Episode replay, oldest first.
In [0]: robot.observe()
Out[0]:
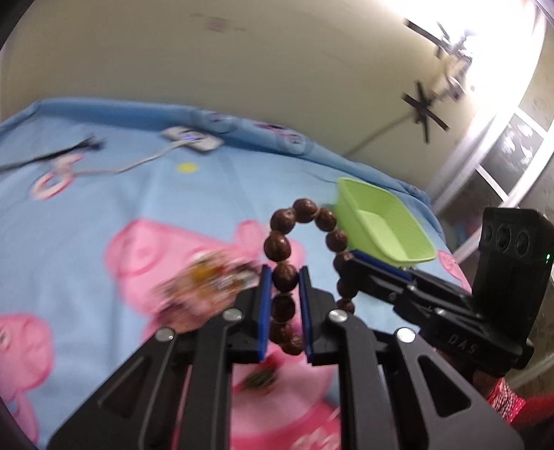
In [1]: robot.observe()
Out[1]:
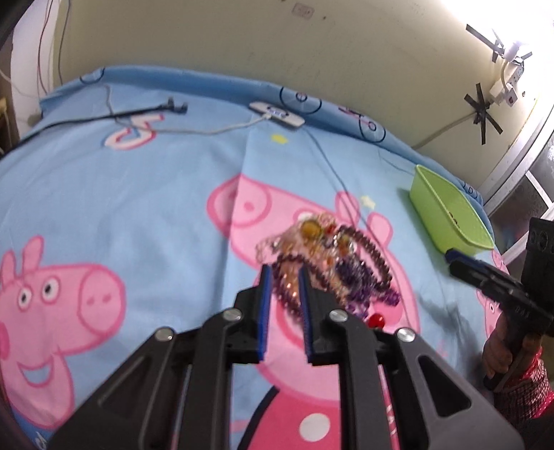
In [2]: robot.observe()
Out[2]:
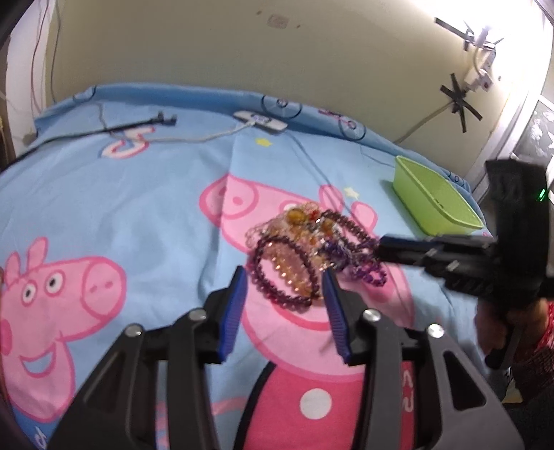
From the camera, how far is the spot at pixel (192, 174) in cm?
23.2 cm
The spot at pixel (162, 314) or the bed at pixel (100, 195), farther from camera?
the bed at pixel (100, 195)
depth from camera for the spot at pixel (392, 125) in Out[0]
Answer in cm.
44.4 cm
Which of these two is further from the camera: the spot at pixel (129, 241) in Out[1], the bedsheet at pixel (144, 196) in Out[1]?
the bedsheet at pixel (144, 196) in Out[1]
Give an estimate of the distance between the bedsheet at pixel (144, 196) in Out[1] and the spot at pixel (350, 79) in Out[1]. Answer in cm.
39.9 cm
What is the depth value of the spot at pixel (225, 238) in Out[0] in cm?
24.0 cm
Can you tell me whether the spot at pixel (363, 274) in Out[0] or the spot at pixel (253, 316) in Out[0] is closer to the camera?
the spot at pixel (253, 316) in Out[0]
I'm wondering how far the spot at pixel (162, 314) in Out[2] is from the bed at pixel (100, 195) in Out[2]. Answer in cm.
14.3 cm
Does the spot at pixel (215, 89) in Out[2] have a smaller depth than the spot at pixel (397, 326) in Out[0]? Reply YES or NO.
NO
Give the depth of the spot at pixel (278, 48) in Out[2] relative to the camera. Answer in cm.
31.9 cm
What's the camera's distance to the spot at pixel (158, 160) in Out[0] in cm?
27.7 cm
